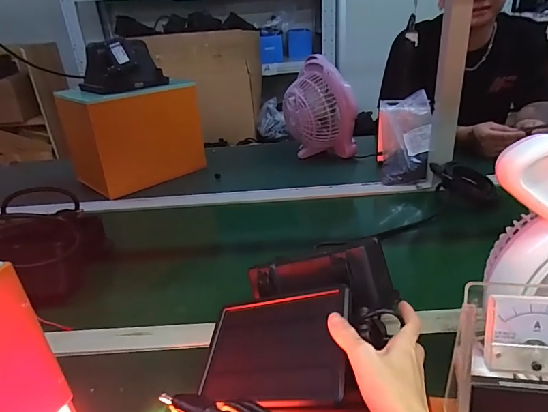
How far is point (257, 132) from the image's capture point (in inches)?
84.40

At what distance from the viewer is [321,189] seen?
0.979 m

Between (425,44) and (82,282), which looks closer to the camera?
(82,282)

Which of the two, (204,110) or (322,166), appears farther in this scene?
(204,110)

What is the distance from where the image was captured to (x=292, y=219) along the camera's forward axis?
111.8 centimetres

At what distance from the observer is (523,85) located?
1361mm

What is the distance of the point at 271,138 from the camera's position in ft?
6.877

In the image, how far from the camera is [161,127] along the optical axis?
1029 millimetres

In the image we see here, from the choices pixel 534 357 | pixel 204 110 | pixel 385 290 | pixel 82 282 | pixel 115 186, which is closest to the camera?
pixel 534 357

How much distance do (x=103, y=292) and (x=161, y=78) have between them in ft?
1.884

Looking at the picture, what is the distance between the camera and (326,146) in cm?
115.1

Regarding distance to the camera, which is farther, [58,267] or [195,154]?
[195,154]

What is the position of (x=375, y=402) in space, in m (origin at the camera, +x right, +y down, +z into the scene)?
(0.076, 0.147, 0.291)

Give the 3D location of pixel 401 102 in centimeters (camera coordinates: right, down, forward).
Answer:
(32.8, -26.6, 100.4)

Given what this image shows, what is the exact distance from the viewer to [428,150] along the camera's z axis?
933mm

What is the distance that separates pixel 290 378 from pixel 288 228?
0.701m

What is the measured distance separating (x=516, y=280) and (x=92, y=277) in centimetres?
68.4

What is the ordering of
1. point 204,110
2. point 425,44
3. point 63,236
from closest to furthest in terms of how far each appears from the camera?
1. point 63,236
2. point 425,44
3. point 204,110

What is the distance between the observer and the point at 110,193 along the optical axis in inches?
38.60

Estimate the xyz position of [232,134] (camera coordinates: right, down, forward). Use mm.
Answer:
(-231, -393, 2148)

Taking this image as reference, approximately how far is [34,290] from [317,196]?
0.629m

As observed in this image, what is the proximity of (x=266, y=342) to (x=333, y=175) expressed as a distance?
0.766m

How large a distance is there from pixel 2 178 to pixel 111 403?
1209mm
